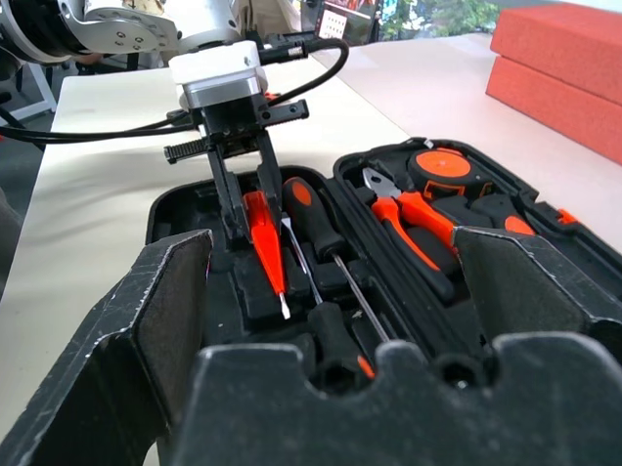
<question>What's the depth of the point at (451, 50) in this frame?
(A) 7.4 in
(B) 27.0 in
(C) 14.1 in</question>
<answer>B</answer>
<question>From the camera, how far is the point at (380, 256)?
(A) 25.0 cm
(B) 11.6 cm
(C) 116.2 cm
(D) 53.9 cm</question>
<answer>A</answer>
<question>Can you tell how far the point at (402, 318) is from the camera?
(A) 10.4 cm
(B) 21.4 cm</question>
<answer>B</answer>
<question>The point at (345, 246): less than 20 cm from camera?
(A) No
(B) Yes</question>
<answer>A</answer>
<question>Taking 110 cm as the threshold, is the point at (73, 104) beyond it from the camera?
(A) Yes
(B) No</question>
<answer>B</answer>
